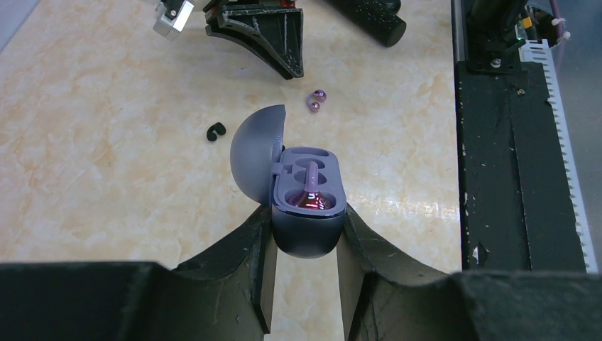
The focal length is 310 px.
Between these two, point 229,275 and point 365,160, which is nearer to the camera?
point 229,275

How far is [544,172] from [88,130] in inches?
23.16

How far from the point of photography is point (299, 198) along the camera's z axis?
108mm

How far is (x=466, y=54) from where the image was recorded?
17.25 inches

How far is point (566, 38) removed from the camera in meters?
0.44

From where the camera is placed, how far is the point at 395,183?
0.37 m

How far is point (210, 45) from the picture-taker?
47.6cm

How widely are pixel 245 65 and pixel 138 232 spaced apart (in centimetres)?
27.1

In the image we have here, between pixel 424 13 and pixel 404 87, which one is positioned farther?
pixel 424 13

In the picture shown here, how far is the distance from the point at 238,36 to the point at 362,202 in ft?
0.82

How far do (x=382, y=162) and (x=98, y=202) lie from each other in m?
0.35

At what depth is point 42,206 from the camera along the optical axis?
376 mm

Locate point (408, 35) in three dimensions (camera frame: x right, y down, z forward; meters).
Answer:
(0.157, -0.207, 0.466)

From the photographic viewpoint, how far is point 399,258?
0.08 m

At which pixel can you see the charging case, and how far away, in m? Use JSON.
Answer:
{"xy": [307, 238], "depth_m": 0.105}

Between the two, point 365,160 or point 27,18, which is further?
point 27,18

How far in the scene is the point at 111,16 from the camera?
514mm

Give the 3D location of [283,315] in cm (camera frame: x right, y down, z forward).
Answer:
(-2.3, 14.9, 31.3)
